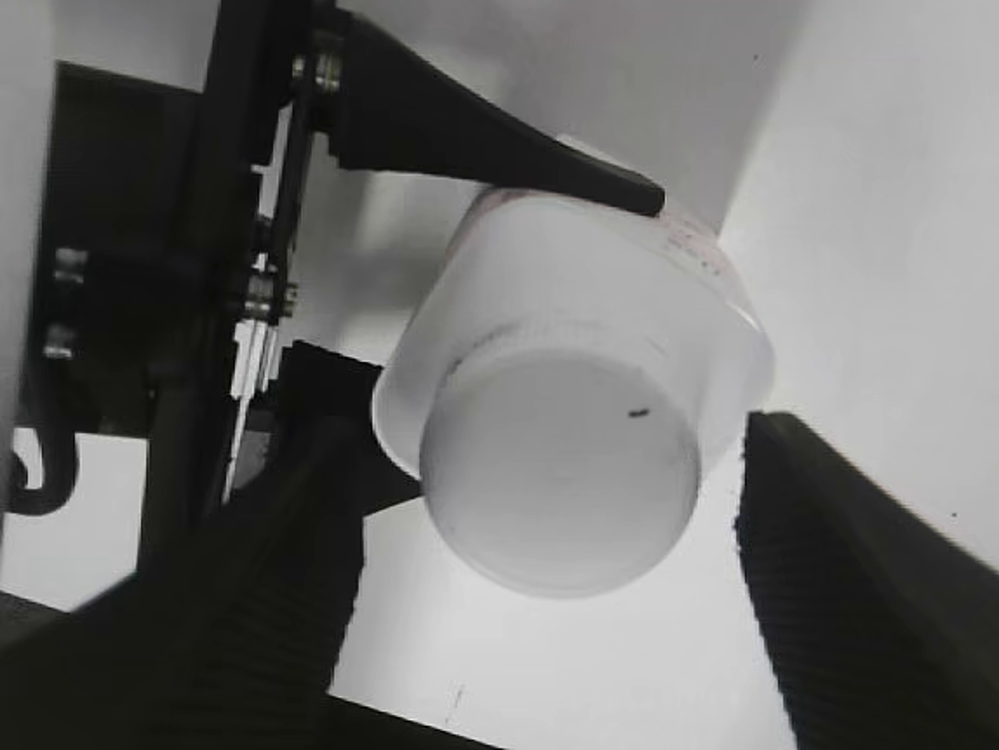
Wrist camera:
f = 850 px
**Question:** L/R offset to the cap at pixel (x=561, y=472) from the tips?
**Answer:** 1 millimetre right

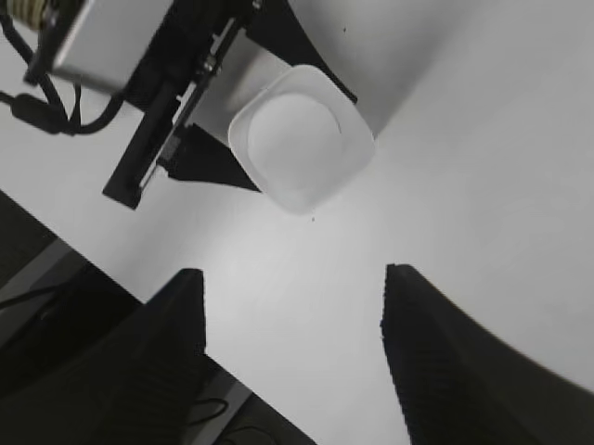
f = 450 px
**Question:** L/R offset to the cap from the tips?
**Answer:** 3 millimetres right

